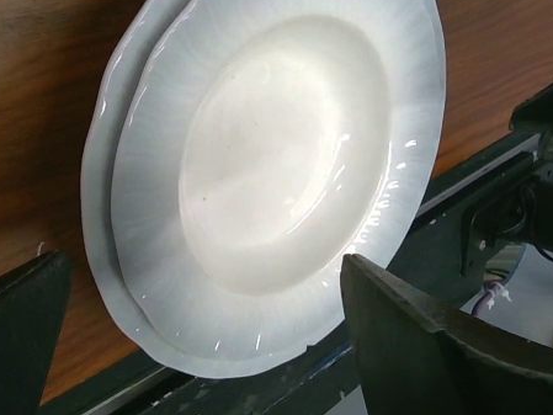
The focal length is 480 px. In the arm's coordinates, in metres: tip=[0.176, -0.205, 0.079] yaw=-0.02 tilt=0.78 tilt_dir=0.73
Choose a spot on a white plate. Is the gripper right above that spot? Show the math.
White plate: pixel (278, 142)
Spot straight below the gripper: (160, 231)
Gap right in the picture ≈ 0.079 m
Gap up in the picture ≈ 0.016 m
Picture right, in the arm's axes = (cos(yaw), sin(yaw)) = (cos(-0.02), sin(-0.02)) = (1.000, -0.020)
Picture up, in the arm's axes = (-sin(yaw), cos(yaw)) = (0.020, 1.000)
Move = gap right × picture right + gap up × picture up = 0.079 × (1.000, -0.020) + 0.016 × (0.020, 1.000) = (0.079, 0.014) m
New position = tip + move = (0.176, -0.205) + (0.079, 0.014) = (0.255, -0.191) m
Distance to move = √(0.079² + 0.014²) = 0.080 m
Lined up (within 0.02 m)? 0.080 ≥ 0.02, so no
